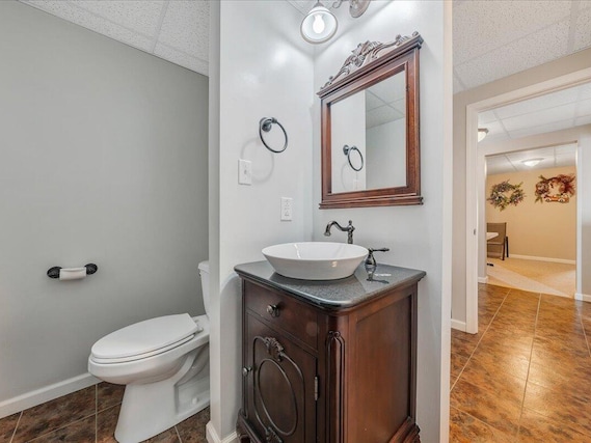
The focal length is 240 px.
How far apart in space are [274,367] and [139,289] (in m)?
1.36

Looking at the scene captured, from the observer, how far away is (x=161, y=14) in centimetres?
149

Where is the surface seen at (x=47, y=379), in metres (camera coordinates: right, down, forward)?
(-1.48, 0.94, 1.45)

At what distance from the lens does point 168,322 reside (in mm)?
1404

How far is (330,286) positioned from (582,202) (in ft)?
13.5

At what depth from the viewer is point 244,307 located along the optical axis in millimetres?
1074

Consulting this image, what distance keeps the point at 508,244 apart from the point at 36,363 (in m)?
8.60

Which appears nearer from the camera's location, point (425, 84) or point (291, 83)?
point (425, 84)

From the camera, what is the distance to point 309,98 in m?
1.50

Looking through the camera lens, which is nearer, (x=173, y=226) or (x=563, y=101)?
(x=173, y=226)

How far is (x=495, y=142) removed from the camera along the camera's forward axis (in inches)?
140

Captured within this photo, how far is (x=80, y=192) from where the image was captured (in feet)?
5.09

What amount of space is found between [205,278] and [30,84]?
151 centimetres

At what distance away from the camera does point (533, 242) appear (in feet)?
19.7

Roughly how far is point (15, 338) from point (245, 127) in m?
1.75

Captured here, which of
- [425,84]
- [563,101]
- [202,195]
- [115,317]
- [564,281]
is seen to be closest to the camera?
[425,84]

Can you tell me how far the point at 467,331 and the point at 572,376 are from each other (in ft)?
2.18

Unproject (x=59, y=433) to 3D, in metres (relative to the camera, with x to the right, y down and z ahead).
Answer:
(-1.19, 1.07, 1.23)

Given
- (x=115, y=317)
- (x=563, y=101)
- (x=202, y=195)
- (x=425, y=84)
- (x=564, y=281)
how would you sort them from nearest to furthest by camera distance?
(x=425, y=84) < (x=115, y=317) < (x=202, y=195) < (x=563, y=101) < (x=564, y=281)

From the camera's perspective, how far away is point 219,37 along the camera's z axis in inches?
43.2

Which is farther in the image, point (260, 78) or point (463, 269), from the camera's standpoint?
point (463, 269)

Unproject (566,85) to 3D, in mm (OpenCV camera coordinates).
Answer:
(2059, -1034, 1855)

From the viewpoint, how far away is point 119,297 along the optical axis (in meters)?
1.68
